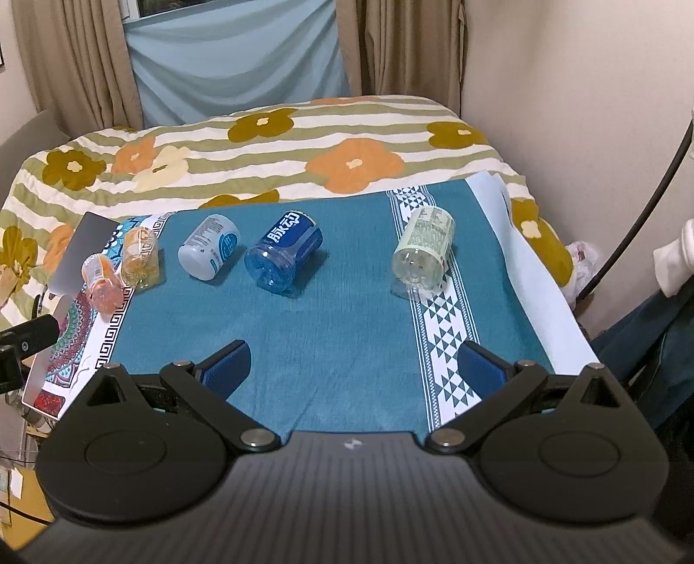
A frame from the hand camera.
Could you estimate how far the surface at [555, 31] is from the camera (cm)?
59.7 cm
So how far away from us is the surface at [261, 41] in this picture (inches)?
48.3 in
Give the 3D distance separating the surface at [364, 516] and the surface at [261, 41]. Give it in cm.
170.0 cm
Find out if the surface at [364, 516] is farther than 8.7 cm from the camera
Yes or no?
No
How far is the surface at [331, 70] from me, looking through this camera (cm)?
140.1 cm
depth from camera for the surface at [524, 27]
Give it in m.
0.714 m
